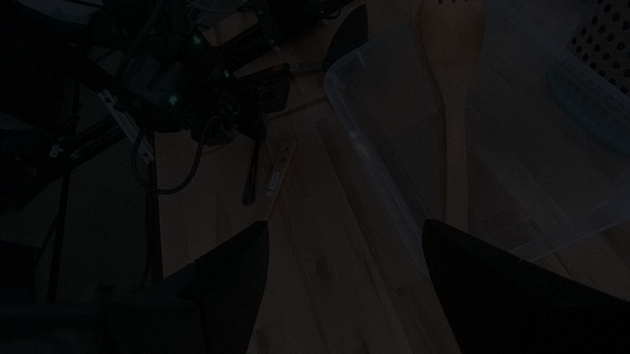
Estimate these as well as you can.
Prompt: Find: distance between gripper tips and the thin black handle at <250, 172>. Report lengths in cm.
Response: 42.7

